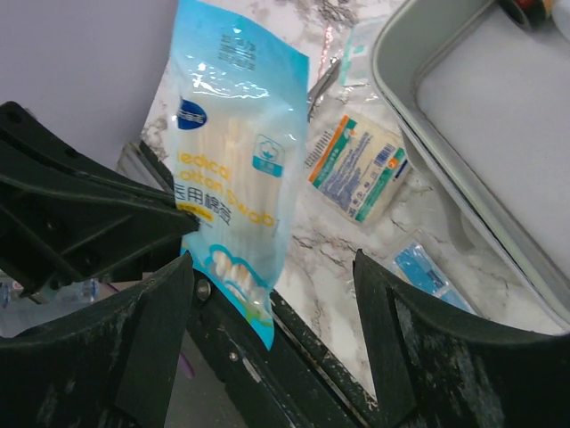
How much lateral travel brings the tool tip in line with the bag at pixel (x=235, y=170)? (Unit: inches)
For the bag at pixel (x=235, y=170): 0.7 in to the left.
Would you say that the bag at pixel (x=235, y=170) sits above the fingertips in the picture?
Yes.
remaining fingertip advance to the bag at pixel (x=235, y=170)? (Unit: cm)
About 3.7 cm, forward only.
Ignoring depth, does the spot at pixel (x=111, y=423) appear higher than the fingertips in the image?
No.
